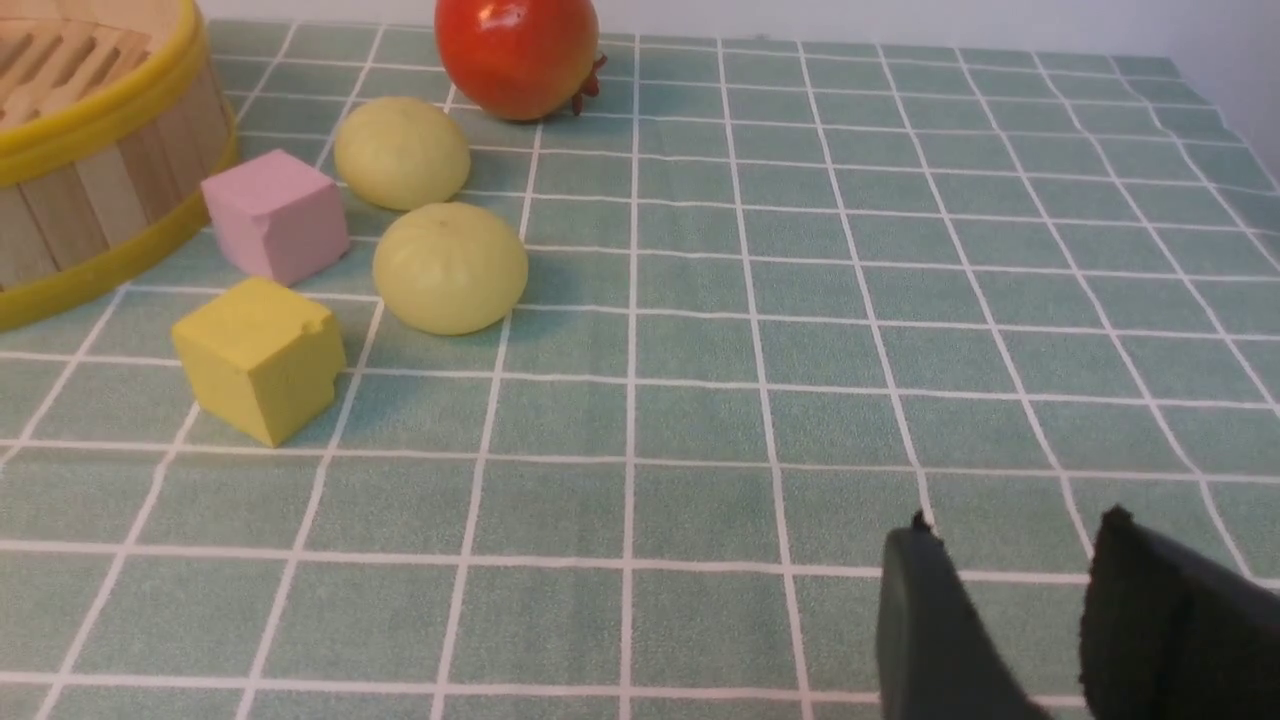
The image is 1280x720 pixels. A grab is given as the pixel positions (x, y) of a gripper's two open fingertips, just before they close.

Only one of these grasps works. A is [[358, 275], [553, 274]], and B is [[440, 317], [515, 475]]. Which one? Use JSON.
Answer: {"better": "A", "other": "finger_hits_object"}

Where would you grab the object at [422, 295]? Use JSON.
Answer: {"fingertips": [[367, 273], [539, 320]]}

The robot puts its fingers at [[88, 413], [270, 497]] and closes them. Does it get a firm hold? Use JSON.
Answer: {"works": false, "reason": "misses"}

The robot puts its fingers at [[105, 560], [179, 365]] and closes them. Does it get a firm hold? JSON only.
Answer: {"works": false, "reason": "slips"}

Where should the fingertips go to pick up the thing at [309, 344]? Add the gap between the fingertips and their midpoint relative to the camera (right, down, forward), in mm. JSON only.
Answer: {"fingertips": [[135, 401], [401, 370]], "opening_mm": 84, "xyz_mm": [-131, 3, 308]}

